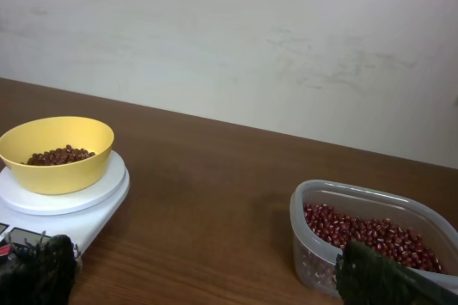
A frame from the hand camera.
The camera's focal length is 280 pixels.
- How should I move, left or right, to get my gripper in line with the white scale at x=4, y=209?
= left
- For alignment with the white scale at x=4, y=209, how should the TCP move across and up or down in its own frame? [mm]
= left 220 and down 109
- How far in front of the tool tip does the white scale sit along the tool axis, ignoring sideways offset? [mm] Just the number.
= 169
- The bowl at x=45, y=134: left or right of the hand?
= left
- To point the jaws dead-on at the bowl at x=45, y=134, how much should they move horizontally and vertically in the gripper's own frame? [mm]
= left 214 and down 59
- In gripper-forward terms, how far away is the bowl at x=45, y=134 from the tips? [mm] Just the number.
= 259
